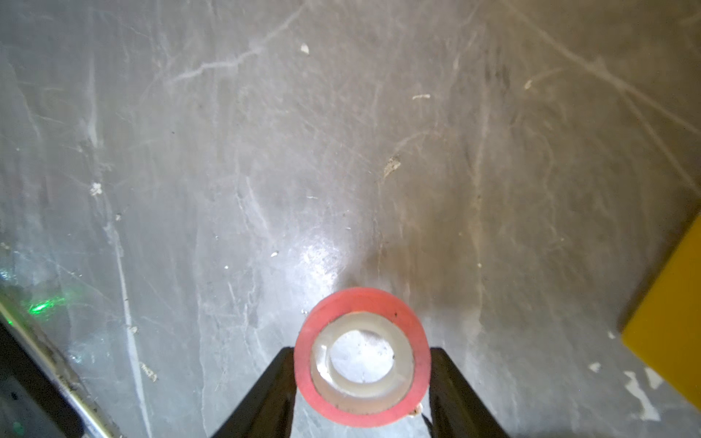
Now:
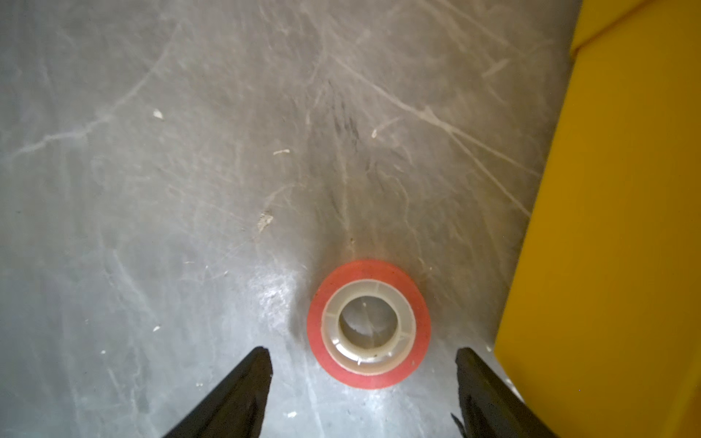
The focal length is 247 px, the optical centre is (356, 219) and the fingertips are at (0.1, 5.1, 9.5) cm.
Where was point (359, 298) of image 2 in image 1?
[475, 258]
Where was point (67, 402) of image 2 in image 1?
[192, 304]
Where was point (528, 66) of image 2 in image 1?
out of view
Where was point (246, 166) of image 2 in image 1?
[383, 109]
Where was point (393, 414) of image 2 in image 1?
[488, 379]
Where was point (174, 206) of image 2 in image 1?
[307, 141]
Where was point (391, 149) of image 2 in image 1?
[544, 104]
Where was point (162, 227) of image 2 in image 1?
[293, 160]
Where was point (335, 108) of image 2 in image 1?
[489, 53]
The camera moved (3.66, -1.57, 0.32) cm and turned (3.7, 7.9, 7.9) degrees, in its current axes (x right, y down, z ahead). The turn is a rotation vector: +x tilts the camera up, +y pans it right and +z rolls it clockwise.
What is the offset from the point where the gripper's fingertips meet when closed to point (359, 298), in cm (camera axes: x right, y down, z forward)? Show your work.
In image 1: (475, 258)
Lens distortion: small
Corrected for the turn = (475, 258) rotated by (-3.7, -7.9, -7.9) degrees = (441, 258)
Shift in x = 441 − 359 = 82 px
Pixels from centre = 441 − 356 = 85 px
Depth = (focal length × move right − pixels from centre × move ahead) ÷ shift = (247 × 3.66 − 85 × 0.32) ÷ 82 = (904.02 − 27.2) ÷ 82 = 876.82 ÷ 82 = 10.7 cm
Right of the camera ≈ 0.1 cm
Down from the camera ≈ 3.2 cm
Offset = (right, down, depth) − fingertips = (0.1, 3.2, 10.7) − (0.1, 5.1, 9.5) = (0.0, -1.9, 1.2) cm
If I closed now, would that point be between the fingertips? no
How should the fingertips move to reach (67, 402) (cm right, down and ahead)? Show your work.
In image 1: (192, 304)
Lens distortion: small
Corrected for the turn = (192, 304) rotated by (-3.7, -7.9, -7.9) degrees = (149, 360)
Shift in x = 149 − 67 = 82 px
Pixels from centre = 149 − 356 = -207 px
Depth = (focal length × move right − pixels from centre × move ahead) ÷ shift = (247 × 3.66 − (-207) × 0.32) ÷ 82 = (904.02 − (-66.24)) ÷ 82 = 970.26 ÷ 82 = 11.8 cm
Right of the camera ≈ -13.9 cm
Down from the camera ≈ 8.2 cm
Offset = (right, down, depth) − fingertips = (-13.9, 8.2, 11.8) − (0.1, 5.1, 9.5) = (-14.0, 3.1, 2.3) cm
If I closed now, would that point be between the fingertips? no
